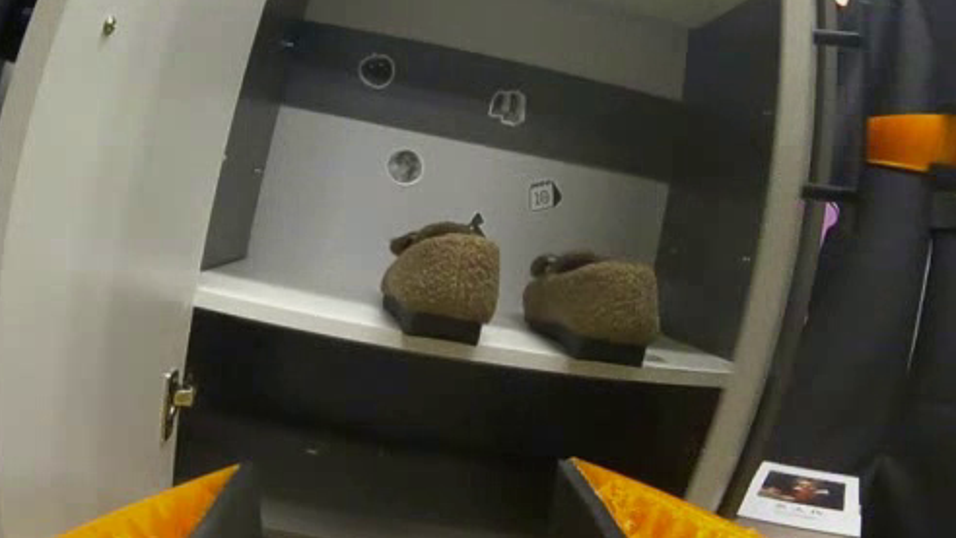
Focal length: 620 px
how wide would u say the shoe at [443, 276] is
Roughly 7.8 centimetres.
